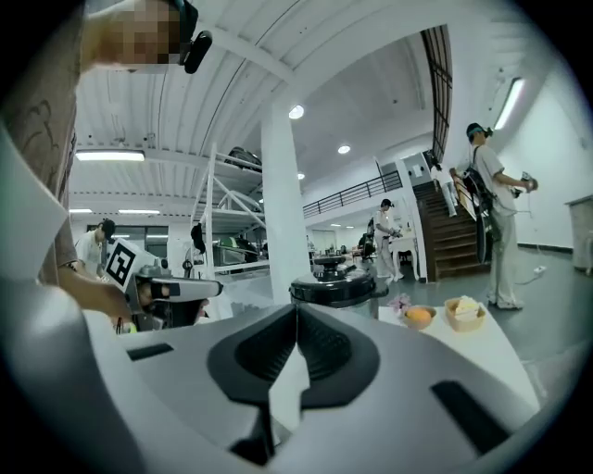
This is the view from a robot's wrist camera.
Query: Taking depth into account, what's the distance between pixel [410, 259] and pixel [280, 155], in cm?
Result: 374.1 cm
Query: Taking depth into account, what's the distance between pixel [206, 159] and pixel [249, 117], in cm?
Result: 117.4 cm
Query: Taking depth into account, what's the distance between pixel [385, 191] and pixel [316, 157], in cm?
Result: 367.3 cm
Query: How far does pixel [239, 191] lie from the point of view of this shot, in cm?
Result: 158.7 cm
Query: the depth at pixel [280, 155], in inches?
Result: 45.1 in
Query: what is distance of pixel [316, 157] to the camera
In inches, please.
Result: 251.9 in
